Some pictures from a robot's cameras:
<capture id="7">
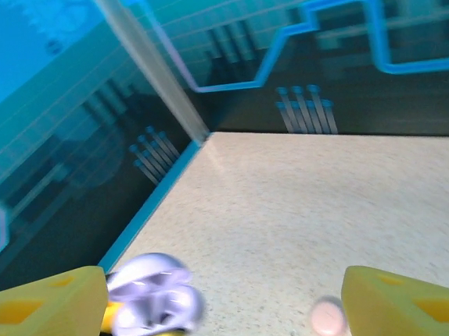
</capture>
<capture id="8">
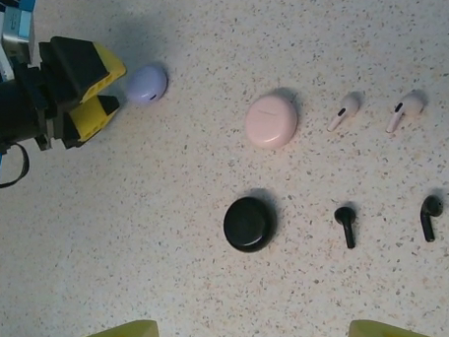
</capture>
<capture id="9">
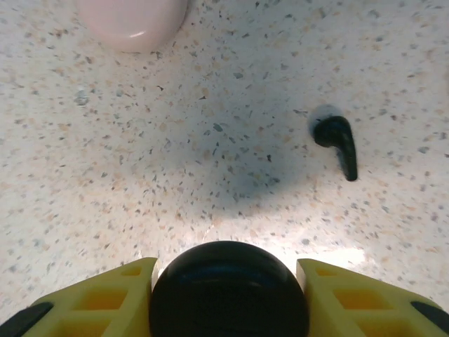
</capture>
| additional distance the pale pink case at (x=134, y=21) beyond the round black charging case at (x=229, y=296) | 3.7 cm |
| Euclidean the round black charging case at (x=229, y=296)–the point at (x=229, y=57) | 10.3 cm |
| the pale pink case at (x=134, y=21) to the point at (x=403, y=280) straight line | 17.8 cm |
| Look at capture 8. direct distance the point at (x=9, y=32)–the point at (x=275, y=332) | 37.6 cm |
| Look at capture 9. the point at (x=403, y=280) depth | 14.1 cm |
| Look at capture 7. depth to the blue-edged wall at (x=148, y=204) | 85.0 cm |
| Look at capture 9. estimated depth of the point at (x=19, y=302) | 17.3 cm |
